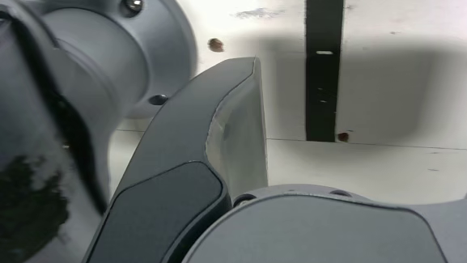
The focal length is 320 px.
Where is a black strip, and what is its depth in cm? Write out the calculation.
Position in the image: (325, 16)
Edges: (305, 18), (342, 18)
Size in pixels = 342 − 305 = 37 px
True size ≈ 1.9 cm
Distance = focal length × true size / size in pixels = 320 × 1.9 / 37 = 16.4 cm
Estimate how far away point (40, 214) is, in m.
0.114
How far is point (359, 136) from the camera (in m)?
0.208
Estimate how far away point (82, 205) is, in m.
0.134
